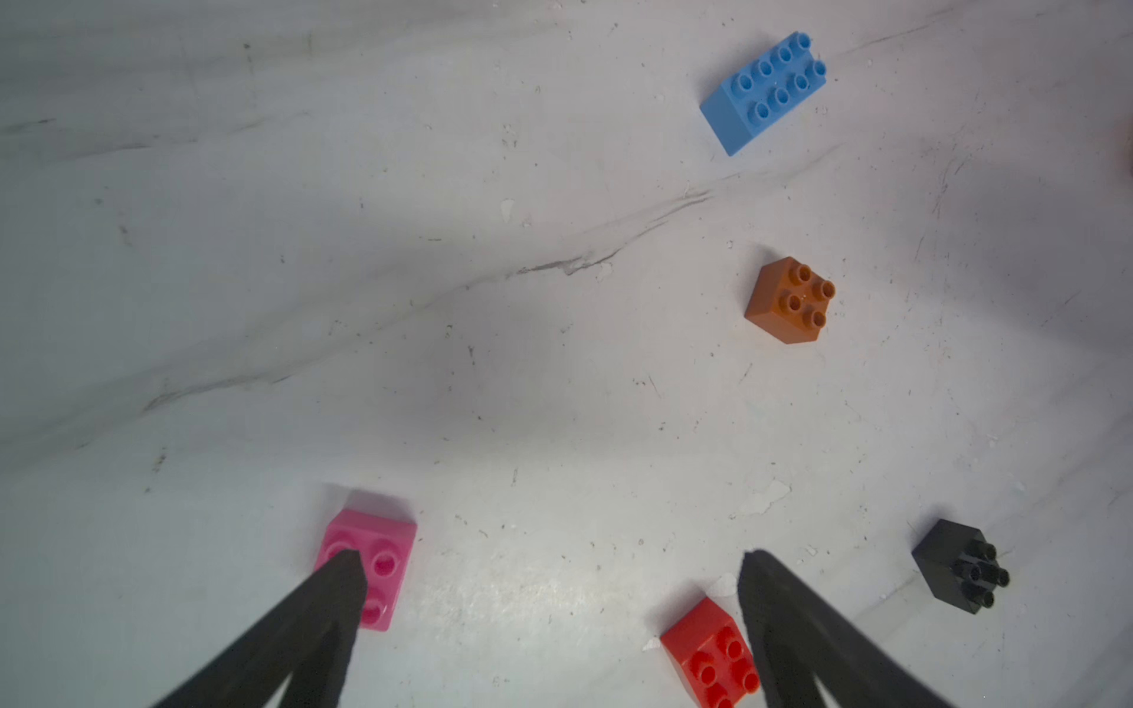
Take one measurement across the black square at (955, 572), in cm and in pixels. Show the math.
True size ~ 4.2 cm
Opposite edges: (936, 597), (984, 537)
Size in the image = sqrt((984 - 936)**2 + (597 - 537)**2) = 77 px
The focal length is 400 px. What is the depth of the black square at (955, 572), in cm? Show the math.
Distance = focal length * true size / size in the image = 400 * 4.2 / 77 = 21.8 cm
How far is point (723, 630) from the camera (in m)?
0.182
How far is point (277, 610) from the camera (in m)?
0.072
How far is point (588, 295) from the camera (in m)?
0.197
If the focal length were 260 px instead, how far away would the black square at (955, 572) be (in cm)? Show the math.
Distance = focal length * true size / size in the image = 260 * 4.2 / 77 = 14.2 cm
